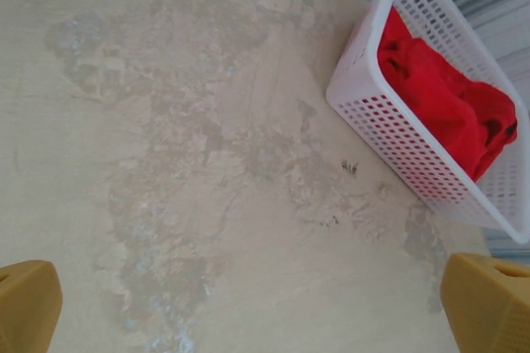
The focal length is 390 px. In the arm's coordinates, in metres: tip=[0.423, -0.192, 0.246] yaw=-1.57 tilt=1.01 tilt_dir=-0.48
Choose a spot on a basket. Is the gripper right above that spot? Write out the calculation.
Basket: pixel (435, 172)
Spot straight below the gripper: (50, 282)
Error right in the picture ≈ 0.392 m
Error up in the picture ≈ 0.134 m
Picture right, in the arm's axes = (cos(yaw), sin(yaw)) = (cos(-1.57), sin(-1.57)) = (0.001, -1.000)
Picture up, in the arm's axes = (-sin(yaw), cos(yaw)) = (1.000, 0.001)
Move = error right * picture right + error up * picture up = 0.392 * (0.001, -1.000) + 0.134 * (1.000, 0.001) = (0.134, -0.392) m
Goal = tip + move = (0.423, -0.192) + (0.134, -0.392) = (0.557, -0.584) m
Length of the move = sqrt(0.134^2 + (-0.392)^2) = 0.414 m
Lined up (within 0.02 m)? 0.414 >= 0.02, so no
